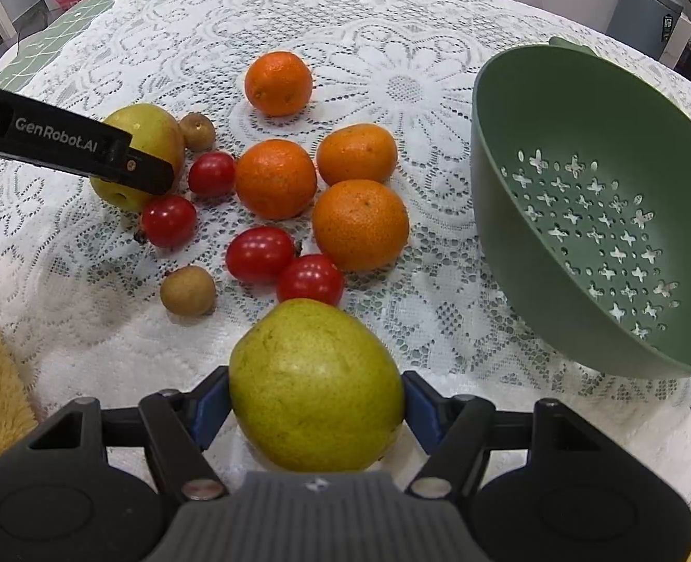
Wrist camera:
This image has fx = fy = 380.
is the surface at column 34, row 339 closer than 30 cm to the camera yes
is the surface at column 106, row 164 closer than 23 cm to the camera yes
is the colander at pixel column 599, row 215 closer than 10 cm to the camera no
is the surface at column 596, row 561 closer than 8 cm to the camera yes
